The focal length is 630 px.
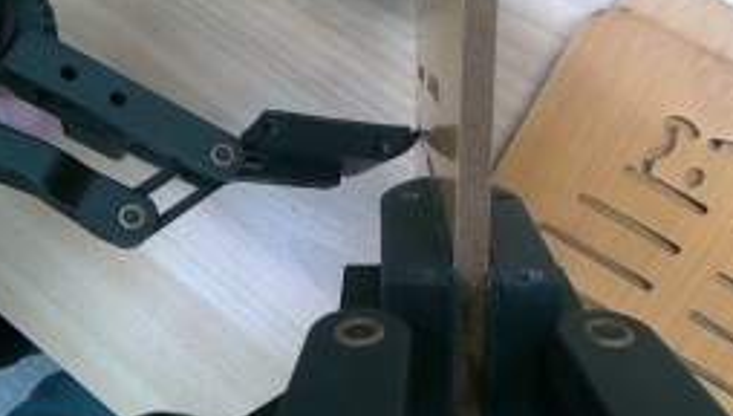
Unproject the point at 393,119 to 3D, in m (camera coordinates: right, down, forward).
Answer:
(0.010, -0.032, 0.227)

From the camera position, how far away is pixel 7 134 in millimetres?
116

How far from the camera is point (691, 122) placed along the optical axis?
18.8 centimetres

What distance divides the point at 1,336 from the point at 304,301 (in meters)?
0.311

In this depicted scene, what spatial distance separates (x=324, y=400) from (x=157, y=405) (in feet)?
0.835

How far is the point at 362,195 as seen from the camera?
23.7 cm

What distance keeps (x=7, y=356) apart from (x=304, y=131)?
0.432 meters

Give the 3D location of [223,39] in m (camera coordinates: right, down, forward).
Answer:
(-0.056, -0.066, 0.246)

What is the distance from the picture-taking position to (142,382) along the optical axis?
0.289 meters

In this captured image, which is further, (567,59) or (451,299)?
(567,59)

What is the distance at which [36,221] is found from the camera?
0.295m

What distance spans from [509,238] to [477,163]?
0.62 inches

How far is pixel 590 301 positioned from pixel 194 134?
0.141 m

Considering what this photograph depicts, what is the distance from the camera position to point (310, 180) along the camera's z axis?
0.148m

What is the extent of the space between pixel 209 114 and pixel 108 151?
111 mm

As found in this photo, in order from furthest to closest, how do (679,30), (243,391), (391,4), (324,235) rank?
(243,391) > (324,235) > (391,4) > (679,30)

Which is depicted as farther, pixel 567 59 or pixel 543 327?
pixel 567 59

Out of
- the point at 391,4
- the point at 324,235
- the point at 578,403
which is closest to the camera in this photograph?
the point at 578,403

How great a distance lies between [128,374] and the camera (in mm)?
292

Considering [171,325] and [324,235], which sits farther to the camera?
[171,325]

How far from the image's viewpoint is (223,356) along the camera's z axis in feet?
0.890

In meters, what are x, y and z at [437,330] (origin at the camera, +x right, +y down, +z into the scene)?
(0.009, 0.015, 0.078)

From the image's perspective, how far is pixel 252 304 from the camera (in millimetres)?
262
